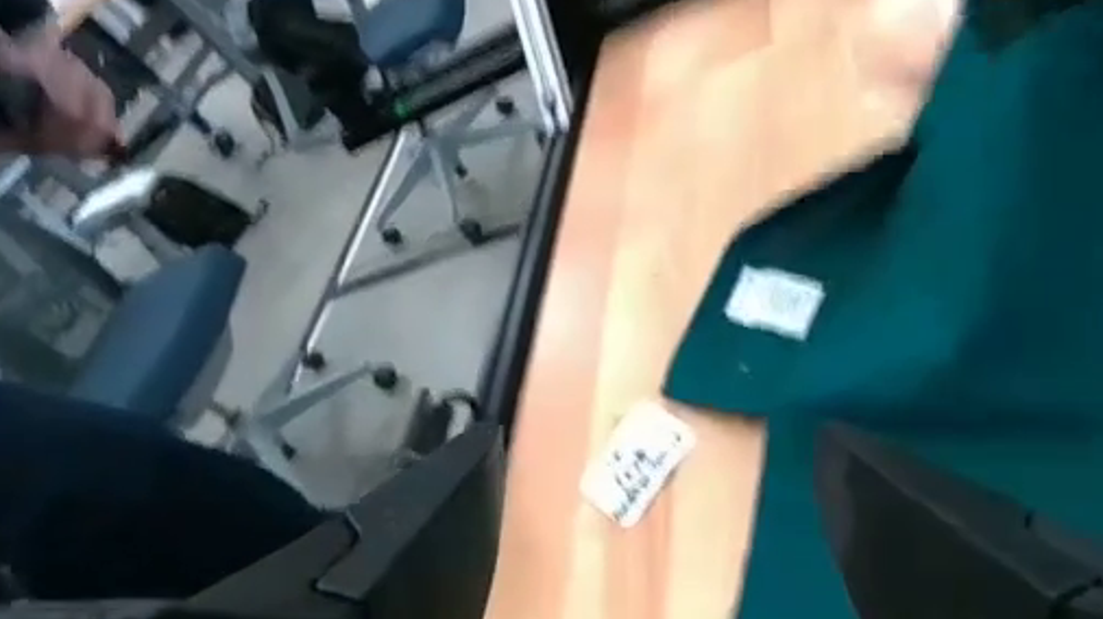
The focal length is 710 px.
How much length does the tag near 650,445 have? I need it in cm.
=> 5.1 cm
